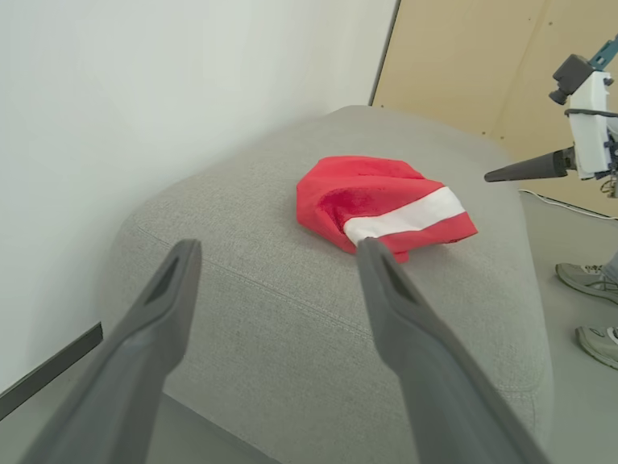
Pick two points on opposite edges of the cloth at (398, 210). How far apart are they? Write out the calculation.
Actual size ≈ 20.9 cm
Edges: (296, 193), (472, 223)
Size in pixels = √((472 - 296)² + (223 - 193)²) = 179 px
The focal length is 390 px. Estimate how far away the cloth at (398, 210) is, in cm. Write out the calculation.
Depth = focal length · actual size / size in pixels = 390 · 20.9 / 179 = 45.5 cm
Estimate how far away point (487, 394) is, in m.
0.067
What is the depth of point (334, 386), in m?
0.398
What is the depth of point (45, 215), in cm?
51.6
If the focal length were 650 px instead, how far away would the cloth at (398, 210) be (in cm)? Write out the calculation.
Depth = focal length · actual size / size in pixels = 650 · 20.9 / 179 = 75.9 cm
